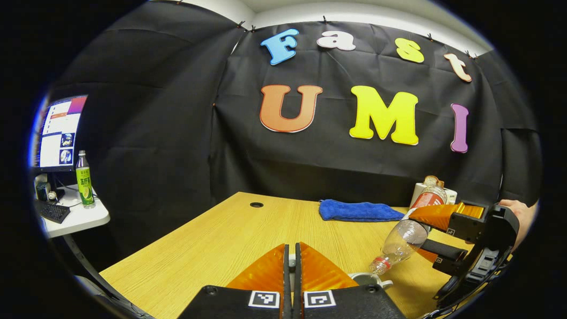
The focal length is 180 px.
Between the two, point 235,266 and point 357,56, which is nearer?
point 235,266

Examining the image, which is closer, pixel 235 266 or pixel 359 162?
pixel 235 266

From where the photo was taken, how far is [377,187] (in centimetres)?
68.0

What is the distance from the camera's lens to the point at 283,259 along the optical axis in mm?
106

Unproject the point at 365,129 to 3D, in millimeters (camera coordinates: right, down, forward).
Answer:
(372, -166, 710)

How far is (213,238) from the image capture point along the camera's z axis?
13.32 inches

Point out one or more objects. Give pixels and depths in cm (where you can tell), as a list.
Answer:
- green bottle [84,180]
- folded blue towel [356,211]: 56.2 cm
- wooden table [210,246]: 30.2 cm
- white toaster [449,194]
- side desk [72,220]

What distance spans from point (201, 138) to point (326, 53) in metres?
0.88

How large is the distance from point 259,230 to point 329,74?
2.882 feet

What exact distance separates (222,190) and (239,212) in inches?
15.45

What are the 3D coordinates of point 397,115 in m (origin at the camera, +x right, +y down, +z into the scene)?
(0.537, -0.253, 0.655)

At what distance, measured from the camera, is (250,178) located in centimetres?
84.8

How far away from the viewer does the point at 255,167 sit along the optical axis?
32.67 inches

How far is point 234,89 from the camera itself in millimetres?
878

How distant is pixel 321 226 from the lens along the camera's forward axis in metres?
0.48

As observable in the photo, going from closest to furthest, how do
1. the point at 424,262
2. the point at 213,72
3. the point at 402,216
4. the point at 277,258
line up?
1. the point at 277,258
2. the point at 424,262
3. the point at 402,216
4. the point at 213,72

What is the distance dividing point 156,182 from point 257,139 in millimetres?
540

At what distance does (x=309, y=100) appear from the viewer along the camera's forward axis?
80.4cm
